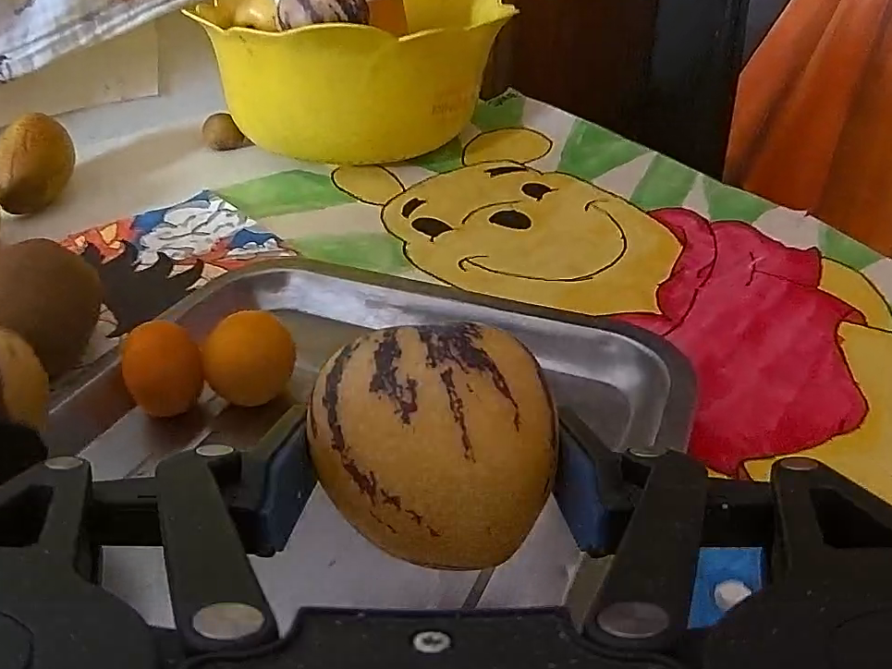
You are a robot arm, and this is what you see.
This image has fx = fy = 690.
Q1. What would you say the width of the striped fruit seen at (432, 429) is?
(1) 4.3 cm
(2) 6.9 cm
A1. (1) 4.3 cm

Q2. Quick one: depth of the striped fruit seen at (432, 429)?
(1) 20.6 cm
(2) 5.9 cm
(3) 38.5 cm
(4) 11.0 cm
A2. (4) 11.0 cm

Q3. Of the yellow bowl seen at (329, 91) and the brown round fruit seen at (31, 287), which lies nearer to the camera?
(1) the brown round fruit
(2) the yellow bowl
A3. (1) the brown round fruit

